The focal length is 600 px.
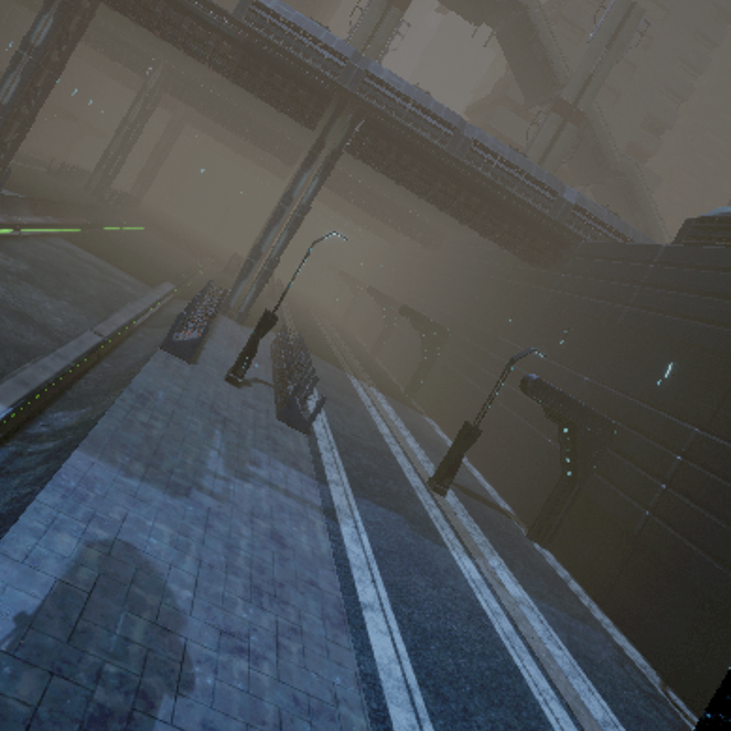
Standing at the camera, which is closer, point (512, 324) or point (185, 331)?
point (185, 331)

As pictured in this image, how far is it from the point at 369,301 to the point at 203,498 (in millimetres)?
53127

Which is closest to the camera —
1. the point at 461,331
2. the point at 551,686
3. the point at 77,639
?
the point at 77,639

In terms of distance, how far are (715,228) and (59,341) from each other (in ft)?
74.5

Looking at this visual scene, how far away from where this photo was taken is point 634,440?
20.6m

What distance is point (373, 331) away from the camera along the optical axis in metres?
56.8

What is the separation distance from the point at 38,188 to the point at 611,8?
1522 inches

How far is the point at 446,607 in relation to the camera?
12.8 metres

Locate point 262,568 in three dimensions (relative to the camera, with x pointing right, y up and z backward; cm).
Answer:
(-166, -312, -999)

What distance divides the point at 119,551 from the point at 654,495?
626 inches

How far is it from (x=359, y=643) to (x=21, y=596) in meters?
5.02

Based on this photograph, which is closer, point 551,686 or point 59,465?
point 59,465

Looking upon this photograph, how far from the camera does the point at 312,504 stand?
13.6 metres

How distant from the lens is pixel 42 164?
4619 centimetres

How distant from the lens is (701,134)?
76.4 metres

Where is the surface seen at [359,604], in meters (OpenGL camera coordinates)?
(-0.14, -3.91, -10.84)

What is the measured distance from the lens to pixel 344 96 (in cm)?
2700

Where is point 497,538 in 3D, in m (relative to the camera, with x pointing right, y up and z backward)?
(3.97, -5.12, -19.76)

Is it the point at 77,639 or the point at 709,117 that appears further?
the point at 709,117

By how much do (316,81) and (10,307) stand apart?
54.9 ft

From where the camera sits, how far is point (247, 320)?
3131cm

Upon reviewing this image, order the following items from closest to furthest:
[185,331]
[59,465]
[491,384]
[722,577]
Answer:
1. [59,465]
2. [722,577]
3. [185,331]
4. [491,384]

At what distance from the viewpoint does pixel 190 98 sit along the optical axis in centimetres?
4363
